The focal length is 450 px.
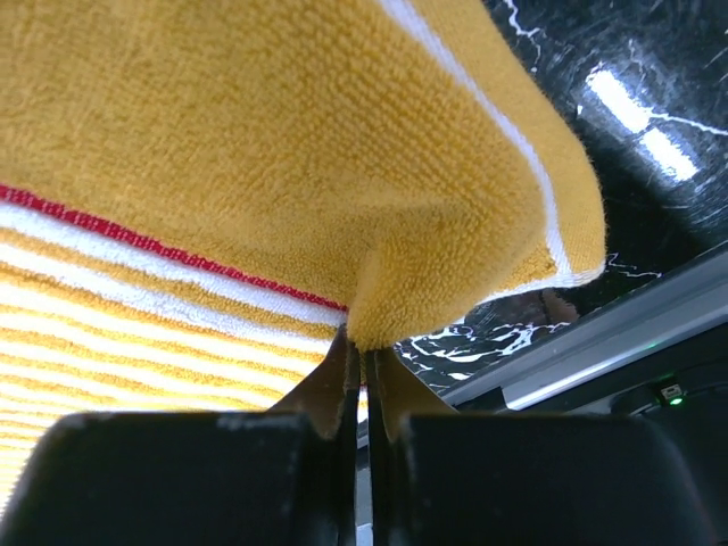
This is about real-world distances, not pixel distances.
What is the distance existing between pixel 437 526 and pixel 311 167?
0.07 m

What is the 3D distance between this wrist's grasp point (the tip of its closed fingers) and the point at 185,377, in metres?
0.07

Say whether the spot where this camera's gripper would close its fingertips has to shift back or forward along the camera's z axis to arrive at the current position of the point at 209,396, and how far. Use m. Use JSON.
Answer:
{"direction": "forward", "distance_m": 0.026}

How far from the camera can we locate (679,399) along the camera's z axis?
0.18m

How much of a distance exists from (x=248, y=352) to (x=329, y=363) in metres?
0.05

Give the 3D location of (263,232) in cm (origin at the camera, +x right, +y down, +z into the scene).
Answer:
(-2.5, -1.1, 10.8)

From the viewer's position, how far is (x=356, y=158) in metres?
0.09

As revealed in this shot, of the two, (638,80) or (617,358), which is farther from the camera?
(617,358)

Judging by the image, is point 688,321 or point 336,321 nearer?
point 336,321

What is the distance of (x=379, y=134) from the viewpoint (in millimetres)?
83

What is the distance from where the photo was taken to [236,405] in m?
0.18

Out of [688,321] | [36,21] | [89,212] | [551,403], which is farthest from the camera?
[551,403]

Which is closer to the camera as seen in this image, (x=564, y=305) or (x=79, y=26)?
(x=79, y=26)

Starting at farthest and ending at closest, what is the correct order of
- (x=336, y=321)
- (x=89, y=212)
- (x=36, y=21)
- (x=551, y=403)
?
1. (x=551, y=403)
2. (x=336, y=321)
3. (x=89, y=212)
4. (x=36, y=21)

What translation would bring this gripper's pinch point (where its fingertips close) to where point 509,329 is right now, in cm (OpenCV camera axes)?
(5.3, -0.1, 1.2)

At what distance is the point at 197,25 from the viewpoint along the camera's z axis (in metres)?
0.07

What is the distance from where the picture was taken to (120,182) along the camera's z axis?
0.09m

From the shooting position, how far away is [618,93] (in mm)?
88

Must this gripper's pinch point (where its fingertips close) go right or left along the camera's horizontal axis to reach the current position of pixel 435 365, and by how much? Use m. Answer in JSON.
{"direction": "right", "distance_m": 0.029}

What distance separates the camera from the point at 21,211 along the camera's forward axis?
9.9 cm

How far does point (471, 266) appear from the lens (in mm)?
106

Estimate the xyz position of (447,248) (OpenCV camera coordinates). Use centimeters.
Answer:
(1.8, -0.7, 10.3)

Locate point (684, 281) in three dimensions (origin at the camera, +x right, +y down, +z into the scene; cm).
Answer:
(11.9, 0.1, 16.6)

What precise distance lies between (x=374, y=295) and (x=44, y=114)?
7.9 cm

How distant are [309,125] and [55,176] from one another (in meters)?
0.06

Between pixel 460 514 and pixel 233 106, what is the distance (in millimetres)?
77

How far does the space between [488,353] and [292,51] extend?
136mm
